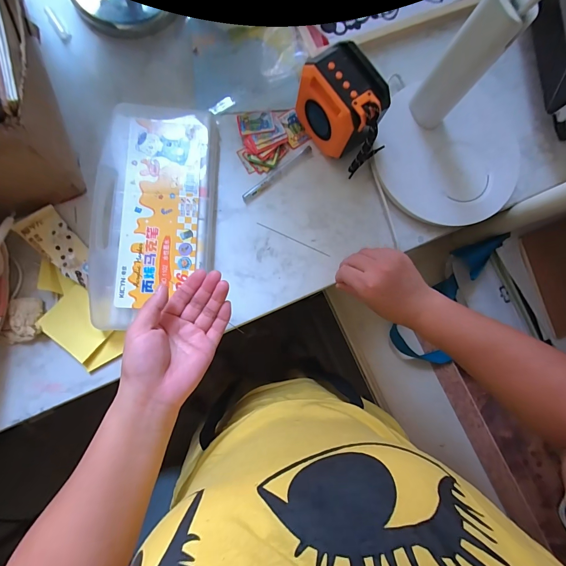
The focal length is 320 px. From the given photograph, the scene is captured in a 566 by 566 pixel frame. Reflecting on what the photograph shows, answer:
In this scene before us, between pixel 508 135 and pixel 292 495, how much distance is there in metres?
0.545

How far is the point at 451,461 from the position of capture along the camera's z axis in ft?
1.882

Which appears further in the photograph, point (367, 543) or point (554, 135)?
point (554, 135)

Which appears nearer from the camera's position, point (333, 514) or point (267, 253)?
point (333, 514)

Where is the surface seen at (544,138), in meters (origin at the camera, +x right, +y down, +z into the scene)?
(0.405, -0.224, 0.490)

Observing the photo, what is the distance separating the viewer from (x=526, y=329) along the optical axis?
547 millimetres

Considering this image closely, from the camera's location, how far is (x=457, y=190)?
17.65 inches

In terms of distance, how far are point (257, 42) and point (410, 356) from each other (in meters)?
0.553

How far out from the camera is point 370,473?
217 millimetres

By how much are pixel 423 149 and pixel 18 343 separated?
1.912 ft

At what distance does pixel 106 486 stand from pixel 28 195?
33.2cm

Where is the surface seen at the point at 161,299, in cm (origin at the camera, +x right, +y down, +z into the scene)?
(-12.0, 1.6, 31.3)

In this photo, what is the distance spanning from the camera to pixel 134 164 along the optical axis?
397 millimetres

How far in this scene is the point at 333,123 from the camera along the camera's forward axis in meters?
0.378

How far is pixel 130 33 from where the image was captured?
1.480ft

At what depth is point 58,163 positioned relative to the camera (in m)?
0.354

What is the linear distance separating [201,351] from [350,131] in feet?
0.992

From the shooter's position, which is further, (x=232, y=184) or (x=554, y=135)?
(x=554, y=135)

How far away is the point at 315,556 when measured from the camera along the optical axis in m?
0.185

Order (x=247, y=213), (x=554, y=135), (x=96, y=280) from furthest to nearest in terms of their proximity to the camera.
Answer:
(x=554, y=135) → (x=247, y=213) → (x=96, y=280)

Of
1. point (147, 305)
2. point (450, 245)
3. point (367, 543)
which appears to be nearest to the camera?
point (367, 543)

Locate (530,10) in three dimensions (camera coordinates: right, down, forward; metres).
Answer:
(0.229, -0.253, 0.294)

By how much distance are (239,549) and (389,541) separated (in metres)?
0.087
